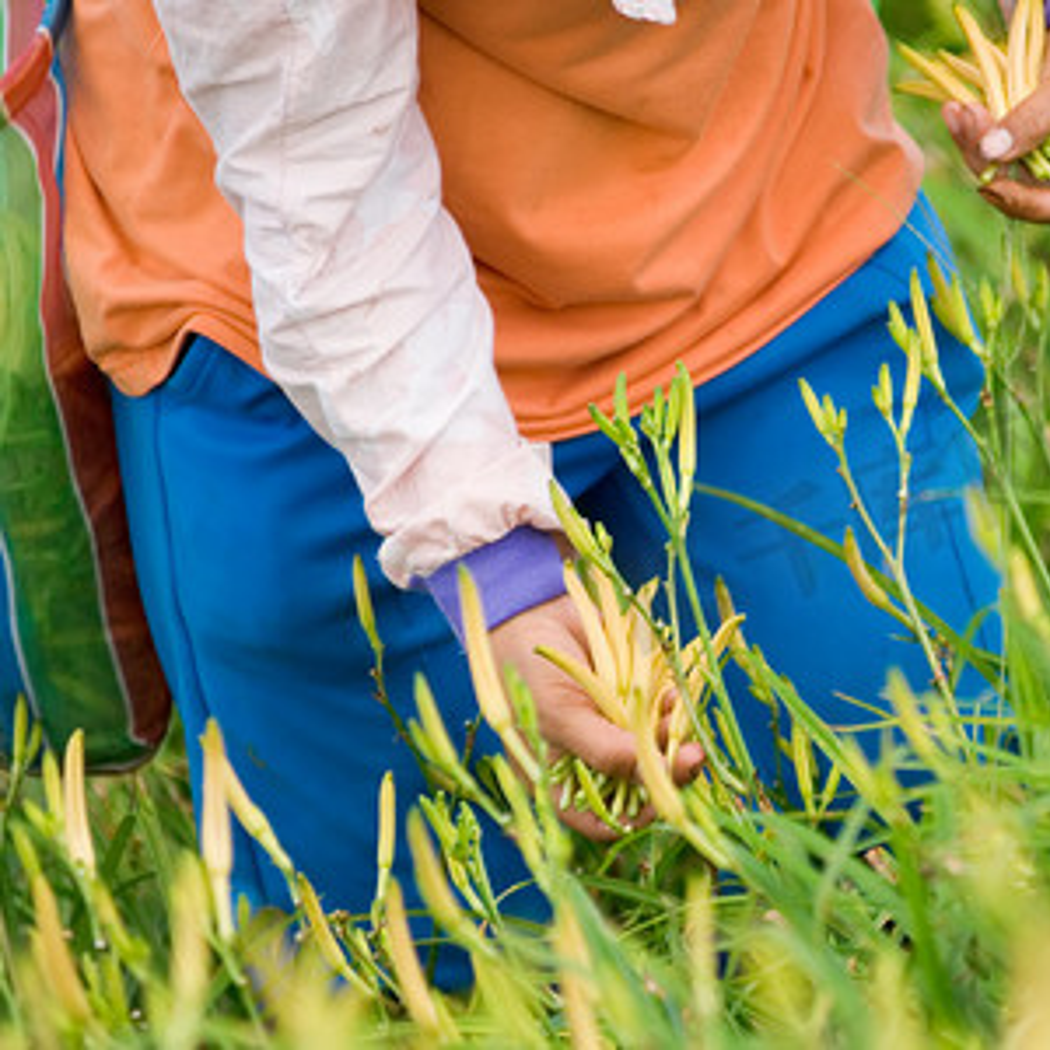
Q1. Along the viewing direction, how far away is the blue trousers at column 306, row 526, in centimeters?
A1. 212 cm.

